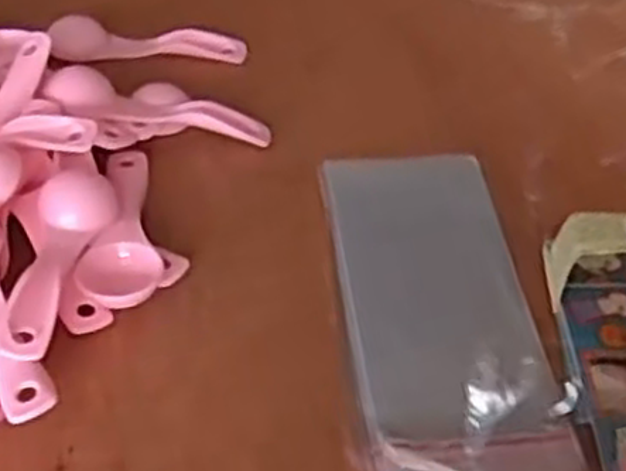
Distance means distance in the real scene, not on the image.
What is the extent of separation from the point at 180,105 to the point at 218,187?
0.193ft

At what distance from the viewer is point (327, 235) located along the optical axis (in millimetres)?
472

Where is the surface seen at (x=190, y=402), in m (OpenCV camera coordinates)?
(-0.048, 0.066, 0.399)

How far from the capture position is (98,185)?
0.47m

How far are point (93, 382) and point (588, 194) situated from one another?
0.821ft

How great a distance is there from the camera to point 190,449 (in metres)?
0.38

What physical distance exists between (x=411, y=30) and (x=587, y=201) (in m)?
0.17

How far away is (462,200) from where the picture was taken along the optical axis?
494 mm

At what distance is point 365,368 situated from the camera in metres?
0.41

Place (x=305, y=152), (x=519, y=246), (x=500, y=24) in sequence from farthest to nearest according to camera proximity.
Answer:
(x=500, y=24), (x=305, y=152), (x=519, y=246)

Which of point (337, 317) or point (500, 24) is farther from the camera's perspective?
point (500, 24)

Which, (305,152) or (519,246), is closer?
(519,246)

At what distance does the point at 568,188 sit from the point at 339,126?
118mm

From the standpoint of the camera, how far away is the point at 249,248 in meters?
0.46

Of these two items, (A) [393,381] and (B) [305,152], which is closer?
(A) [393,381]

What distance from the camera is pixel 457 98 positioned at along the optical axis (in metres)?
0.56

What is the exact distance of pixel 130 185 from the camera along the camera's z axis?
1.605 ft

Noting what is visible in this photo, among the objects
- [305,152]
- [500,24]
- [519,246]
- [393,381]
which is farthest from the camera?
[500,24]

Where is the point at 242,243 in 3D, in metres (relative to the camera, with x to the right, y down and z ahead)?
(-0.032, 0.004, 0.466)

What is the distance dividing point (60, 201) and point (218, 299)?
3.33 inches

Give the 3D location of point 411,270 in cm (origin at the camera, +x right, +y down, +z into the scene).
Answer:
(4.3, 1.6, 45.4)

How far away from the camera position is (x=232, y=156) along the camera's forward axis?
0.52 m

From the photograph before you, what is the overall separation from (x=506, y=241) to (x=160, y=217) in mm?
160
